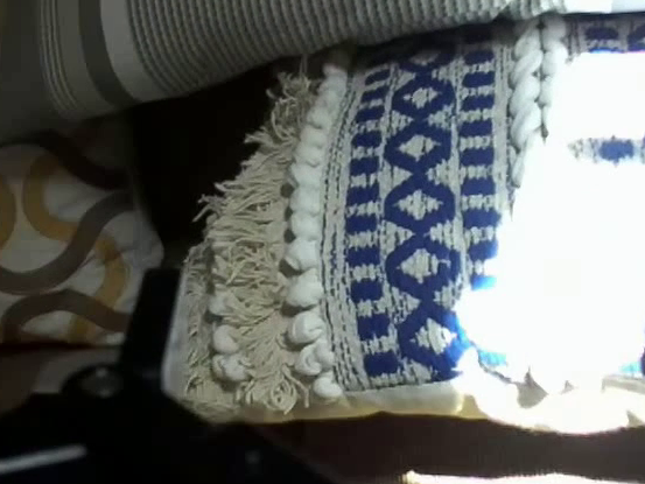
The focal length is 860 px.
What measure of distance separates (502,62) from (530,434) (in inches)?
8.74

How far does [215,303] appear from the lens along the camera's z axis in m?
0.483

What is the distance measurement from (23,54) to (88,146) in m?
0.131

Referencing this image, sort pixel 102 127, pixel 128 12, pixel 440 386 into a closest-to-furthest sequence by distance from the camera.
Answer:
1. pixel 440 386
2. pixel 128 12
3. pixel 102 127

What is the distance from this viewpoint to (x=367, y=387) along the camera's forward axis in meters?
0.447

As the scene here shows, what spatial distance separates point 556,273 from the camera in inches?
17.53

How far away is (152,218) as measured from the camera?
791 mm

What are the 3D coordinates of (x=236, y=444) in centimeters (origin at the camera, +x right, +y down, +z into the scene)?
(-1.0, 2.3, 9.6)

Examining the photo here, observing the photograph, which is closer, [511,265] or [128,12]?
[511,265]

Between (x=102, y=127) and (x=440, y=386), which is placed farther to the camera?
(x=102, y=127)

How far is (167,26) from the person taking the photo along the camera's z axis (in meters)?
0.565

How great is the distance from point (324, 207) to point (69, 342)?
0.404m

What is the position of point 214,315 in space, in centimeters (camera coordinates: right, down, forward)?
(-6.2, 4.2, 48.4)

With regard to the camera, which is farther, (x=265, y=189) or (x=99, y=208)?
(x=99, y=208)

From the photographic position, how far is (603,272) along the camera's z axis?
17.35 inches

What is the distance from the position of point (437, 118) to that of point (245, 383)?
0.193m

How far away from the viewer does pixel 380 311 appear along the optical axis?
0.456m

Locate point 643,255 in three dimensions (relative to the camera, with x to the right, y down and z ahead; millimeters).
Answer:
(158, 7, 439)

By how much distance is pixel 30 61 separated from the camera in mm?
648

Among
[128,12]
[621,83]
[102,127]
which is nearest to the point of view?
[621,83]

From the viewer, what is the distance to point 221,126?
650 millimetres

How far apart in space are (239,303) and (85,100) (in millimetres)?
248

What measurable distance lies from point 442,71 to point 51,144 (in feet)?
1.283
